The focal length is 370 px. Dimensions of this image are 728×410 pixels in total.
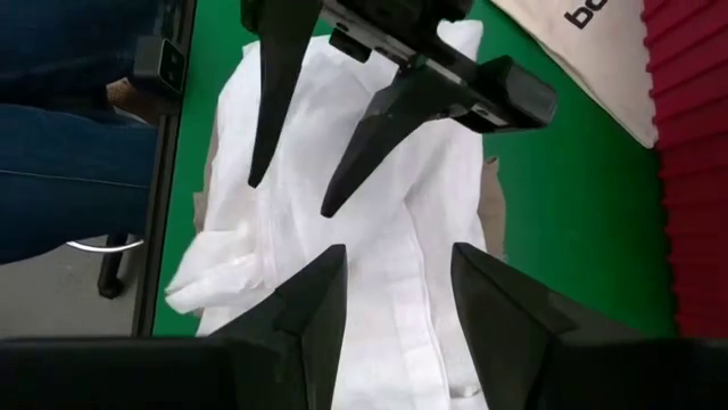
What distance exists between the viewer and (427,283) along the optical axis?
0.957 ft

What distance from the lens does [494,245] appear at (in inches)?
13.57

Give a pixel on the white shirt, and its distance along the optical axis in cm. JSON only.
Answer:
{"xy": [397, 171], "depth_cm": 28.9}

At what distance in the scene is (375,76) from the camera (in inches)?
12.55

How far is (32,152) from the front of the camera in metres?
0.46

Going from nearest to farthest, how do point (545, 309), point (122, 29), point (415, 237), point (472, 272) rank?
point (545, 309) < point (472, 272) < point (415, 237) < point (122, 29)

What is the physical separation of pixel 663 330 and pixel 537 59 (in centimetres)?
33.8

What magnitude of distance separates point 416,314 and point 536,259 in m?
0.19

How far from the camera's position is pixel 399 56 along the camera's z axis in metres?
0.17

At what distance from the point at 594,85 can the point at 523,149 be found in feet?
0.38

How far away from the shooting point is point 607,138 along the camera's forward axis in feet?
1.40

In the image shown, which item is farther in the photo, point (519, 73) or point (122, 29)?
point (122, 29)

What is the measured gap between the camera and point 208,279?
0.933 feet

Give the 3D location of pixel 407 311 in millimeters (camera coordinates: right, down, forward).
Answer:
(36, 82, 287)

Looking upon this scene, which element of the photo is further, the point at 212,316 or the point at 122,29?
the point at 122,29

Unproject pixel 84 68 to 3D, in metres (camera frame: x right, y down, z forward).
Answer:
(-0.401, -0.198, 0.529)

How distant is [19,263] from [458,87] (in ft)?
4.84

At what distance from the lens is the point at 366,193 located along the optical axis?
28.6cm
